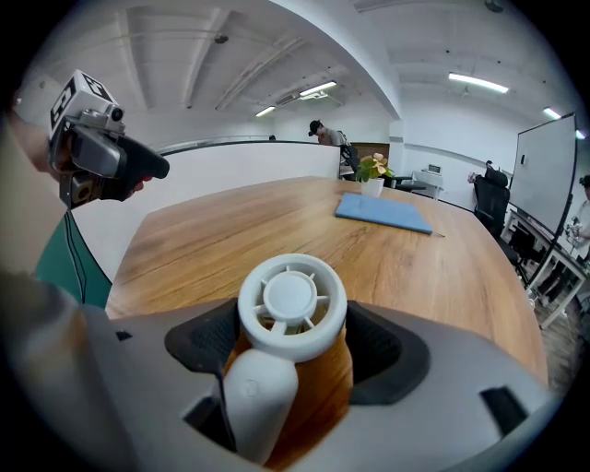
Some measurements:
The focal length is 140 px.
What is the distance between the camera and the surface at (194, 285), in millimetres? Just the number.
141
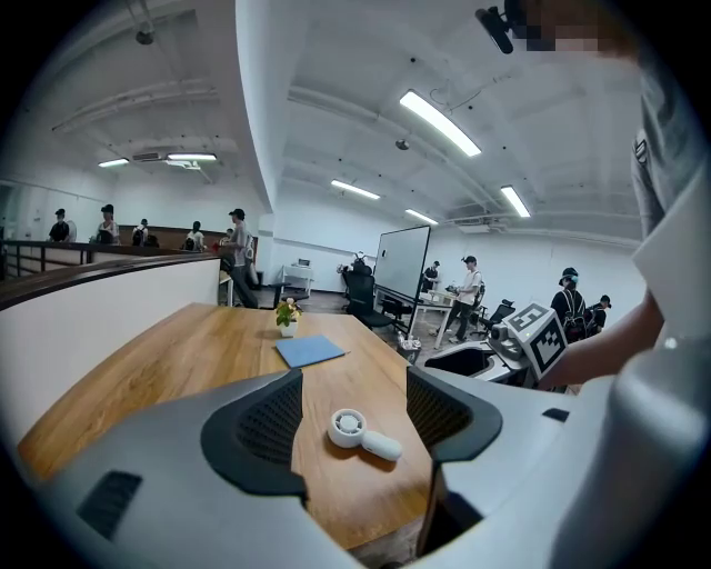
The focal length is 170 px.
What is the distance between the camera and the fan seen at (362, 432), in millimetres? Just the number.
249
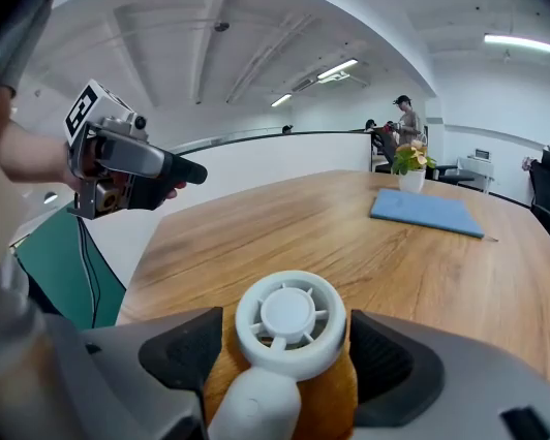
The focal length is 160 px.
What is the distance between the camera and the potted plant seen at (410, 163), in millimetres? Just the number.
317
